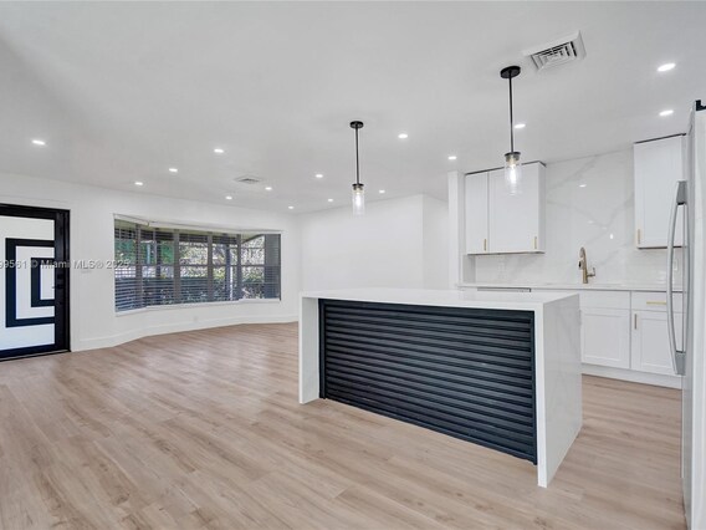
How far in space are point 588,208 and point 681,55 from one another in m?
2.34

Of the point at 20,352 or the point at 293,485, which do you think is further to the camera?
the point at 20,352

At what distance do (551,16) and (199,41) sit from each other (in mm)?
1974

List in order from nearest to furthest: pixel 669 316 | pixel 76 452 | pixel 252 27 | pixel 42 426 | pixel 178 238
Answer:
pixel 669 316 < pixel 252 27 < pixel 76 452 < pixel 42 426 < pixel 178 238

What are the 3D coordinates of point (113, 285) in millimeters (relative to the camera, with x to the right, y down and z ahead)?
(-3861, 333, 6299)

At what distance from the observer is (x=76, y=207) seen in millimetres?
5857

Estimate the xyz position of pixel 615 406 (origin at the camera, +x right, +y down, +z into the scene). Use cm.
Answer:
(221, 118, 309)

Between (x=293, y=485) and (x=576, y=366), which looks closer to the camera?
(x=293, y=485)

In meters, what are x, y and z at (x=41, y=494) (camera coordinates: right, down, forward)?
(-1.64, 1.21, 2.06)

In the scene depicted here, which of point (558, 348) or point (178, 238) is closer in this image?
point (558, 348)

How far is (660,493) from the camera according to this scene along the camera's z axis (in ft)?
6.17

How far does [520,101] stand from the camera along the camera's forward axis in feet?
9.76

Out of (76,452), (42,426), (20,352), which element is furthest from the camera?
(20,352)

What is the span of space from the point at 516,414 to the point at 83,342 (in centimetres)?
617

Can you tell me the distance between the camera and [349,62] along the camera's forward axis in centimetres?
246

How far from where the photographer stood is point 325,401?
3319mm

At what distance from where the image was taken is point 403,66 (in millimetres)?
2495

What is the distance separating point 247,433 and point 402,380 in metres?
1.17

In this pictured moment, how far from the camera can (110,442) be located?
265 cm

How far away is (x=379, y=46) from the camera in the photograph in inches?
89.5

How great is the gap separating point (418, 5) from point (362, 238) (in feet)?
18.5

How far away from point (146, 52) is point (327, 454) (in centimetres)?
273

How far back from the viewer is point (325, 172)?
5.19m
